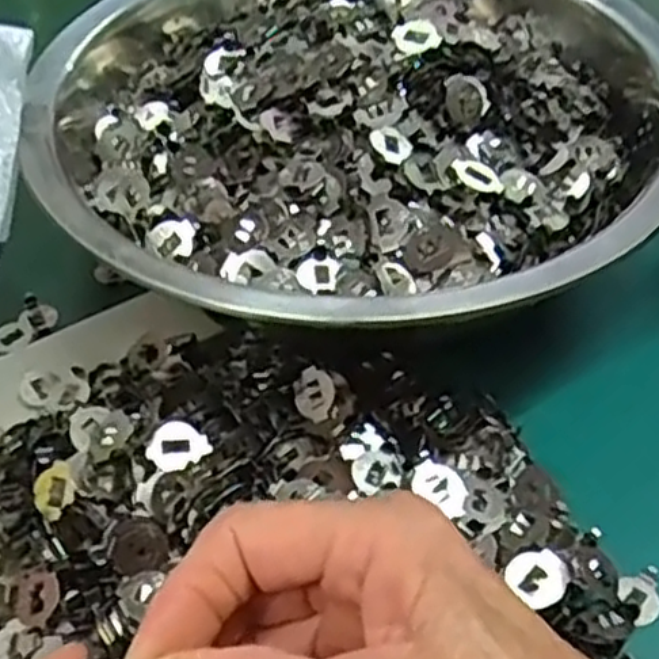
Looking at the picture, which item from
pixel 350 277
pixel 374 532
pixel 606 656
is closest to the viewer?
pixel 374 532

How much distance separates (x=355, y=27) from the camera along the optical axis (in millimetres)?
391

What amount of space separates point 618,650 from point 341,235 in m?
0.163

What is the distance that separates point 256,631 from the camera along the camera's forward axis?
234 millimetres

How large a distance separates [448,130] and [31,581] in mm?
221

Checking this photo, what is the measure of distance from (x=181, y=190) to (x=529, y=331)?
0.477 feet

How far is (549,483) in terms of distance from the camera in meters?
0.319

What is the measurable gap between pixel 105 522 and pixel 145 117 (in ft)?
0.627

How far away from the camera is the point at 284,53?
381 mm

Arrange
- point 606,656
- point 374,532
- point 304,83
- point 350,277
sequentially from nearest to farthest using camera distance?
point 374,532 < point 606,656 < point 350,277 < point 304,83

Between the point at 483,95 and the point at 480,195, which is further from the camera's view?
the point at 483,95

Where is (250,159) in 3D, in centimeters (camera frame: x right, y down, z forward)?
(-3.0, -6.4, 35.7)

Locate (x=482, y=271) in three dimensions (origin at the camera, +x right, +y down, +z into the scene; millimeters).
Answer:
(54, -20, 329)

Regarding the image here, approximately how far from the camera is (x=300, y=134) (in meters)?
0.353

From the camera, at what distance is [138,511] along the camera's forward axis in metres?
0.289

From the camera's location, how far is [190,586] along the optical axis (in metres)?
0.211

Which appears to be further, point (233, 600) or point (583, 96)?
point (583, 96)

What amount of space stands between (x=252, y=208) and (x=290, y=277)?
3.4 cm

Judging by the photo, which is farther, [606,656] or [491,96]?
[491,96]

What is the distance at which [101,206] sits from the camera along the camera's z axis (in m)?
0.373

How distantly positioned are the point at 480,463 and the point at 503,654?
0.129 m

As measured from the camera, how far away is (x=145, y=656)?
204 millimetres

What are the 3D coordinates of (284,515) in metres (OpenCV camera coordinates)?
(-0.011, 0.044, 0.215)
